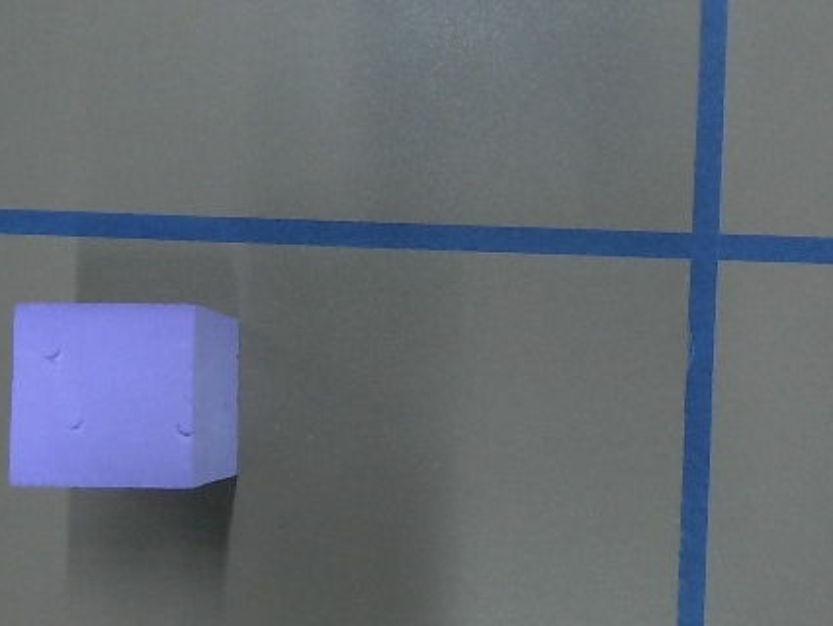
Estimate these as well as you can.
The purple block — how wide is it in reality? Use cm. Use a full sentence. The width across the purple block works out to 7.8 cm.
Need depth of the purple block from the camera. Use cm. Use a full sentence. Judging by eye, the purple block is 29.6 cm from the camera.
